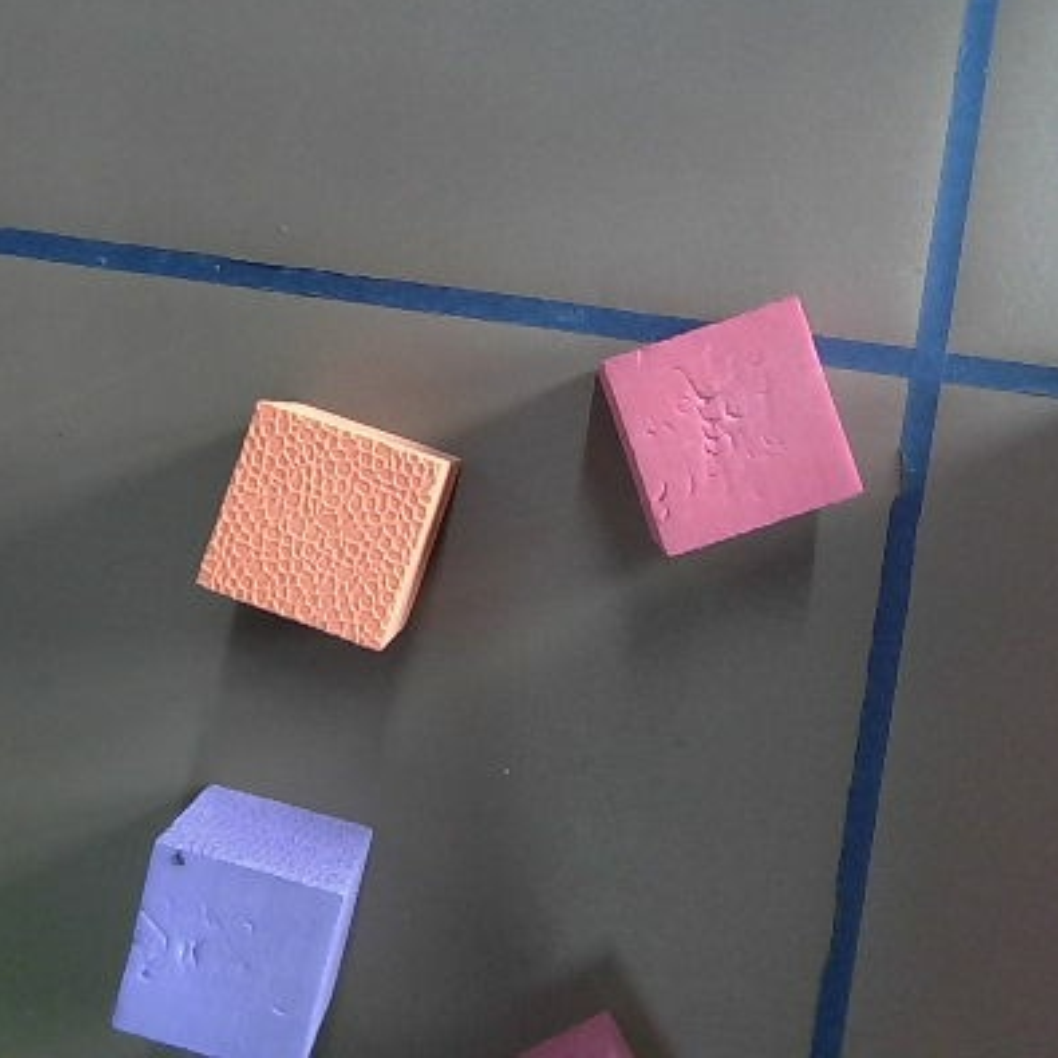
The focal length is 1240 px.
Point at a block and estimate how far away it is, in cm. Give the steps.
Position in the image: (250, 890)
Opposite edges: (142, 904), (342, 954)
Size in the image = √((342 − 142)² + (954 − 904)²) = 206 px
Physical size ≈ 6.2 cm
Depth = focal length × physical size / size in the image = 1240 × 6.2 / 206 = 37.3 cm
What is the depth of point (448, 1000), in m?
0.42
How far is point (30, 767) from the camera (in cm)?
44.0
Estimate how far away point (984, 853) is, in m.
0.41
